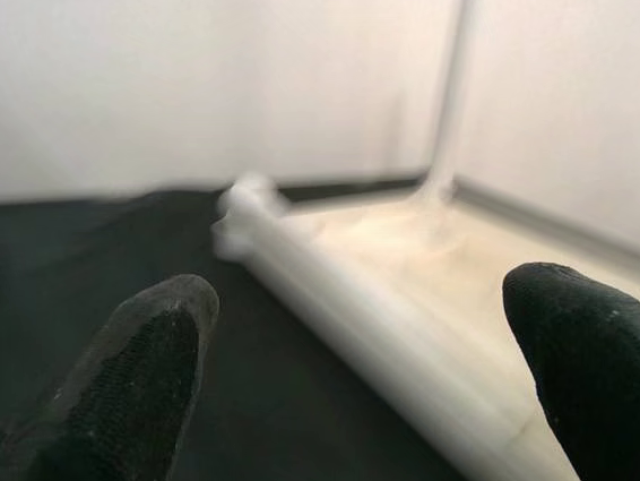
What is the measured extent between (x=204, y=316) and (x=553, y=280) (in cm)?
6.9

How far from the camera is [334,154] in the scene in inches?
31.52

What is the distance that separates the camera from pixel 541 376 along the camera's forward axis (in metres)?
0.086

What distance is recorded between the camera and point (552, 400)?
3.23 inches

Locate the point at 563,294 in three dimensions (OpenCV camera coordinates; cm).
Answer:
(4.4, 1.0, 8.2)

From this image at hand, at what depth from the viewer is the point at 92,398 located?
61 mm

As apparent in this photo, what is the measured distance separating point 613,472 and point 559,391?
14mm

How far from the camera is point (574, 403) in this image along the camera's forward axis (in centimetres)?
7.4

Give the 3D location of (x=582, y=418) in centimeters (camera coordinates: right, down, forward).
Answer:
(4.2, 2.8, 7.3)

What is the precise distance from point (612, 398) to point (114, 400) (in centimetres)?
7.2

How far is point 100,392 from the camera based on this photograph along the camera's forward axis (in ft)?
0.205

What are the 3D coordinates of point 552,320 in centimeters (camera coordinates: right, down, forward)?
(4.1, 1.4, 8.1)

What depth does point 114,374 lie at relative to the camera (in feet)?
0.214

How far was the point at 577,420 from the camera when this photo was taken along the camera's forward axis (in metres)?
0.074

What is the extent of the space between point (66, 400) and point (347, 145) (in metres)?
0.773

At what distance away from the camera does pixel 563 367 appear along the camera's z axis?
0.253ft
